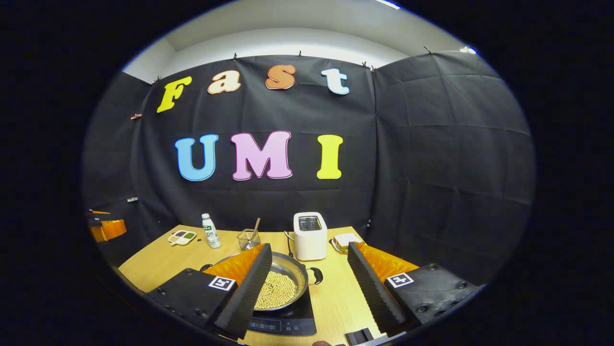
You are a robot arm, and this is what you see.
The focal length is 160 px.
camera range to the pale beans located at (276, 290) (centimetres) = 31.3
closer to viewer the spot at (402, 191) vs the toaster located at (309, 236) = toaster located at (309, 236)
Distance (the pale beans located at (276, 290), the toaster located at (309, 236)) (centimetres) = 25.5
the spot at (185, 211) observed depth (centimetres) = 81.8
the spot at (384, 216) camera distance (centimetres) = 95.0
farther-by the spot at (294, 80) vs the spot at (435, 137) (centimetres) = 24.5
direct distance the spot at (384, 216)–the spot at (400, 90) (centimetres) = 104.0
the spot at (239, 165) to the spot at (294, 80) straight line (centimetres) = 74.3
